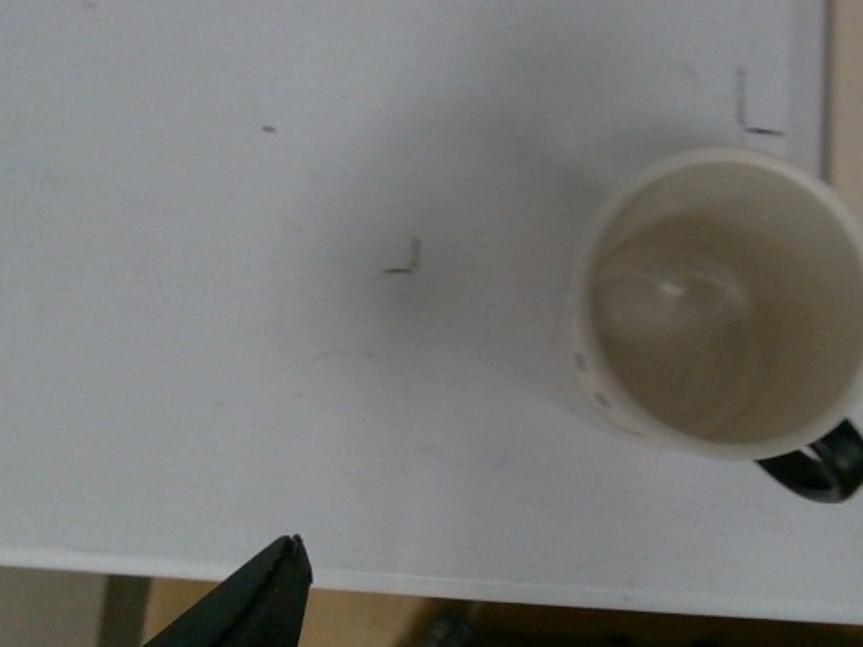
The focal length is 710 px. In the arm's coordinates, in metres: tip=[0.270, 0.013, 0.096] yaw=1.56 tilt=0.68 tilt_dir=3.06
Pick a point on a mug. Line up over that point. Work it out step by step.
Mug: at (725, 298)
Spot straight below the gripper: (506, 518)
Error right in the picture ≈ 0.089 m
Error up in the picture ≈ 0.093 m
Picture right, in the arm's axes = (cos(yaw), sin(yaw)) = (cos(1.56), sin(1.56)) = (0.011, 1.000)
Picture up, in the arm's axes = (-sin(yaw), cos(yaw)) = (-1.000, 0.011)
Move = error right · picture right + error up · picture up = 0.089 · (0.011, 1.000) + 0.093 · (-1.000, 0.011) = (-0.092, 0.090) m
Target = tip + move = (0.270, 0.013) + (-0.092, 0.090) = (0.178, 0.103) m
Distance to move = √((-0.092)² + 0.090²) = 0.129 m
Lined up to begin with (within 0.02 m)? 0.129 ≥ 0.02, so no
